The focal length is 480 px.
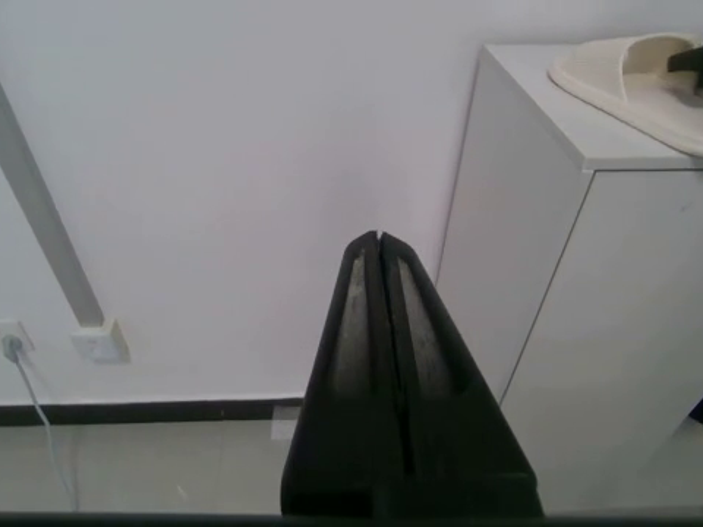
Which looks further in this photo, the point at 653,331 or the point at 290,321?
the point at 290,321

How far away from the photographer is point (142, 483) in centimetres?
74.7

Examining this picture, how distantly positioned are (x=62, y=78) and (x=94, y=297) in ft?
0.971

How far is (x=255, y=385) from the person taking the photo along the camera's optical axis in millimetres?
786

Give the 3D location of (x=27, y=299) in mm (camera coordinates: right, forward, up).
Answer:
(-441, 621, -49)

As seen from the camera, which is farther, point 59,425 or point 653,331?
point 59,425

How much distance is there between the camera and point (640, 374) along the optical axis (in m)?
0.450

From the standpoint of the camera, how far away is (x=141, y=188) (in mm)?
536

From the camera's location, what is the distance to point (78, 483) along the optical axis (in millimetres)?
739

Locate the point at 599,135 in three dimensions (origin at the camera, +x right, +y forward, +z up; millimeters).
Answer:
(161, 312, 83)

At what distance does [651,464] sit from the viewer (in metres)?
0.719

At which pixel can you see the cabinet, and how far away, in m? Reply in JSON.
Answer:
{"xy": [605, 293], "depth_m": 0.365}

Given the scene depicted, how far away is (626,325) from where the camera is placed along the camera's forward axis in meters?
0.397

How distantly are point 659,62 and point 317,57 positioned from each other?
29.3cm

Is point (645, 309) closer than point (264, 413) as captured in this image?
Yes

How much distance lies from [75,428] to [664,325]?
876 mm

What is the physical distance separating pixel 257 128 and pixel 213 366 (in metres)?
0.409

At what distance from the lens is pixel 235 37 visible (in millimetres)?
450
